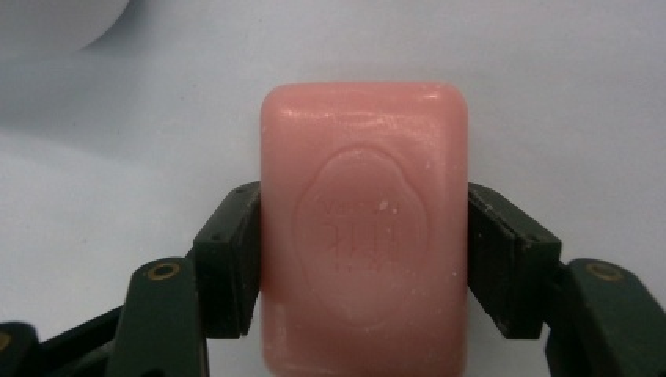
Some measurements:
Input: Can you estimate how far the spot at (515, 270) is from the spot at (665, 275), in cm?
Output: 6.6 centimeters
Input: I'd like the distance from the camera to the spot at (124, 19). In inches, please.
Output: 4.6 inches
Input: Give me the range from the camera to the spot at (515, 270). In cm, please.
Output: 6.7 centimeters
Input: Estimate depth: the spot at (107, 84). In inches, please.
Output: 4.7 inches
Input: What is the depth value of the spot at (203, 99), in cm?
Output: 11.4 centimeters
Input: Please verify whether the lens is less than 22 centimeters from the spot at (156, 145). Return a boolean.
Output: True
